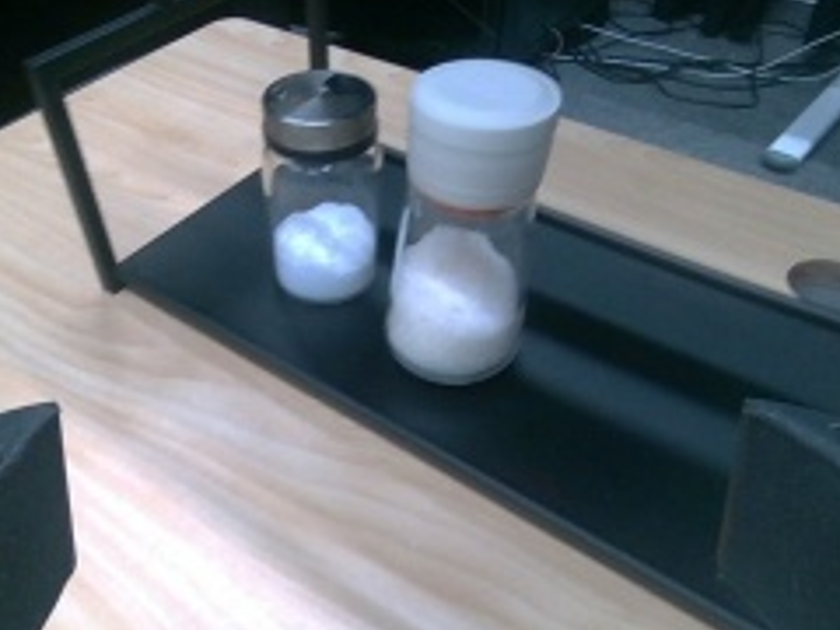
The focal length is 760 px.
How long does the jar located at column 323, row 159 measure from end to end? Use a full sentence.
The true length of the jar located at column 323, row 159, not its pixel size, is 110 mm.
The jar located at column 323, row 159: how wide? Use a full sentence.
In reality, the jar located at column 323, row 159 is 53 mm wide.
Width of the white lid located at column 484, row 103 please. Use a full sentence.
Side to side, the width of the white lid located at column 484, row 103 is about 49 mm.
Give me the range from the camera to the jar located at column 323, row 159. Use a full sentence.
The camera is separated from the jar located at column 323, row 159 by 335 mm.
